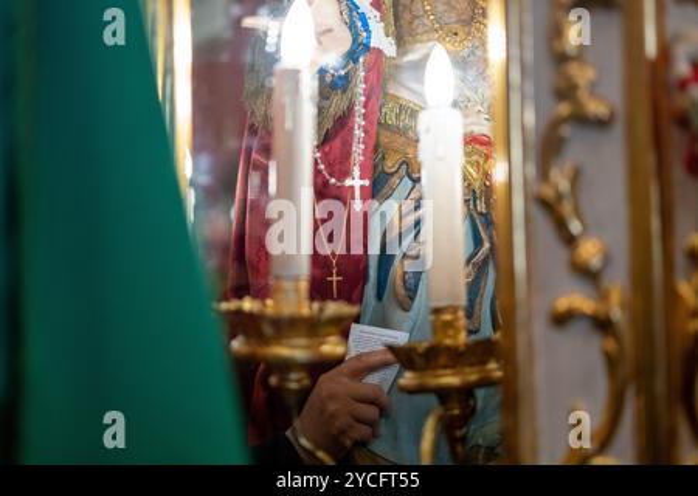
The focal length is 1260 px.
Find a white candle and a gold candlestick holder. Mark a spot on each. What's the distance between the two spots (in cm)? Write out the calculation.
White candle: at (444, 182), depth ≈ 97.7 cm
Gold candlestick holder: at (290, 340), depth ≈ 92.2 cm
Gap in the image plane ≈ 16.6 cm
Depth gap = 97.7 − 92.2 = 5.5 cm
Straight-line distance = √(gap in the image plane² + depth gap²) = √(16.6² + 5.5²) = 17.5 cm
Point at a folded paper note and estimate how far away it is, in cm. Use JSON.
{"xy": [373, 344], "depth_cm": 116.7}
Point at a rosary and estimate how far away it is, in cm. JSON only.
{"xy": [355, 146], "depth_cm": 121.5}
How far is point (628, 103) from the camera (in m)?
0.940
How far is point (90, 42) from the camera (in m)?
0.882
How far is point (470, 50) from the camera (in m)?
1.185
